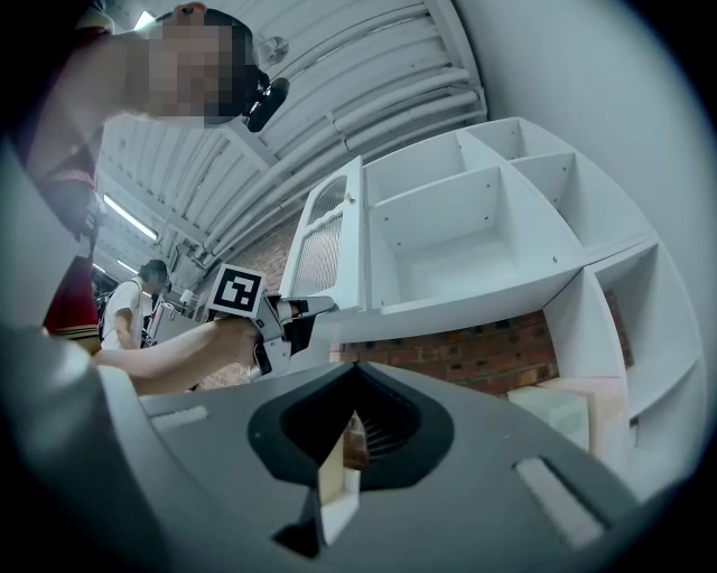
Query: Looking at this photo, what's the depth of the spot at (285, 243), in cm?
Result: 135 centimetres.
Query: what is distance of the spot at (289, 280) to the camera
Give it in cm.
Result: The depth is 48 centimetres.
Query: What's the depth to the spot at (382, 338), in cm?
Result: I'd say 55 centimetres.
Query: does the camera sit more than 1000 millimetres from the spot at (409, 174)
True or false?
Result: false
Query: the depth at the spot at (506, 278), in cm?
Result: It's roughly 41 centimetres from the lens.
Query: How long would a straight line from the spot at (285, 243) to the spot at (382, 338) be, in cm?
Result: My estimate is 119 centimetres.
